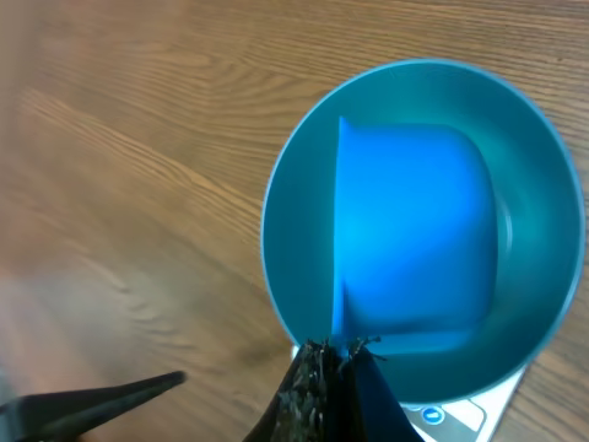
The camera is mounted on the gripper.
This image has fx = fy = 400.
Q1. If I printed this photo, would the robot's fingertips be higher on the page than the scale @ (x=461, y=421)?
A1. yes

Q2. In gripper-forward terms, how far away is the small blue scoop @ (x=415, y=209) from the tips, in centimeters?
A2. approx. 2.9 centimeters

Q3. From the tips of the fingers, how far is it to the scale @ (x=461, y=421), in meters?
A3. approx. 0.190 meters

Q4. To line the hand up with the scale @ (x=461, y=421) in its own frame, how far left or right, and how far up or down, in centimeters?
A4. 7.2 centimeters to the right, then 14.5 centimeters down

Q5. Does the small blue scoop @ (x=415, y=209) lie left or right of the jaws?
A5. right

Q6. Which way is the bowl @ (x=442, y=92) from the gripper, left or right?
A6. right

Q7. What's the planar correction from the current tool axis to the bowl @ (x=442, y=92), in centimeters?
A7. 5.0 centimeters to the right, then 4.5 centimeters up

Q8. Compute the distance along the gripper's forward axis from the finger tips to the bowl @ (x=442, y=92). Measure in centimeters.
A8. approx. 14.6 centimeters

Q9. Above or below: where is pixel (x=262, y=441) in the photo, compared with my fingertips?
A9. below

